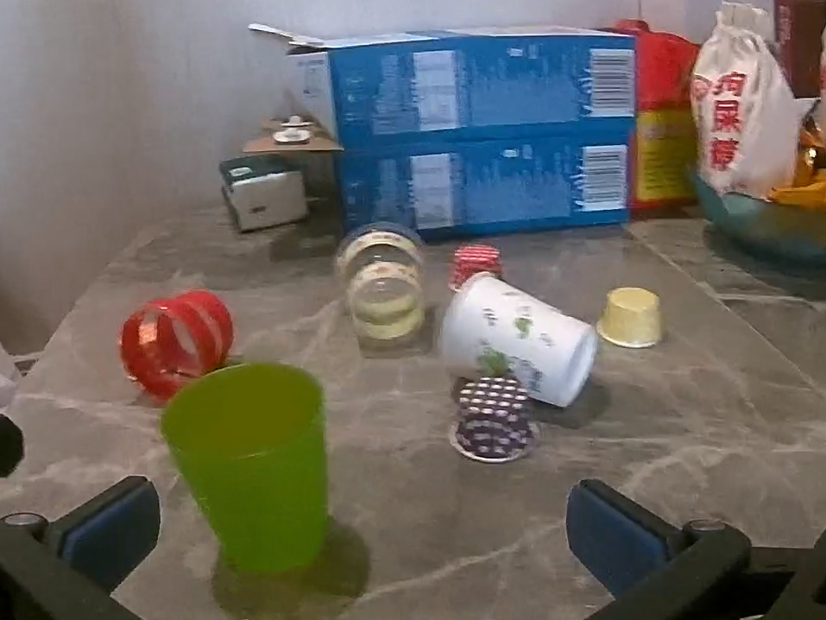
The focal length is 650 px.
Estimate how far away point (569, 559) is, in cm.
28.4
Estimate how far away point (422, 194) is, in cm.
64.6
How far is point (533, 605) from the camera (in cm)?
26.3
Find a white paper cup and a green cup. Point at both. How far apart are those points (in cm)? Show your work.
White paper cup: pixel (494, 325), depth ≈ 38.3 cm
Green cup: pixel (244, 431), depth ≈ 30.4 cm
Gap across the image ≈ 14.5 cm
Depth gap = 38.3 - 30.4 = 7.9 cm
Total distance = sqrt(gap across the image^2 + depth gap^2) = sqrt(14.5^2 + 7.9^2) = 16.5 cm
